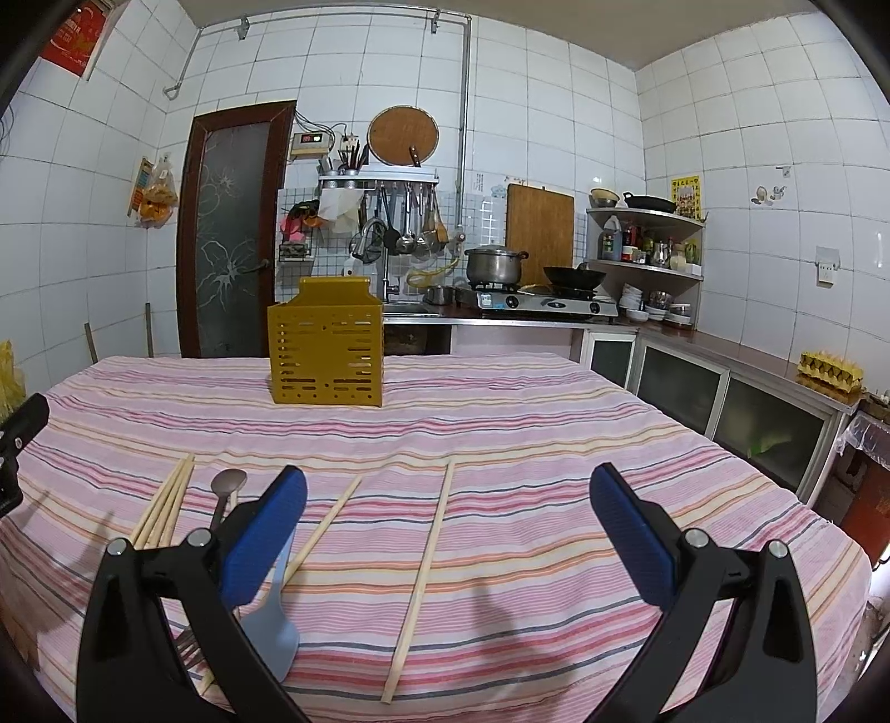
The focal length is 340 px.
Based on the photo, the length of the pot located at (489, 265) is estimated at 231 mm.
The direct distance between the pot located at (489, 265) and the metal spoon located at (230, 480) works out to 1319 mm.
Seen from the camera, the metal spoon located at (230, 480) lies at a depth of 244 mm.
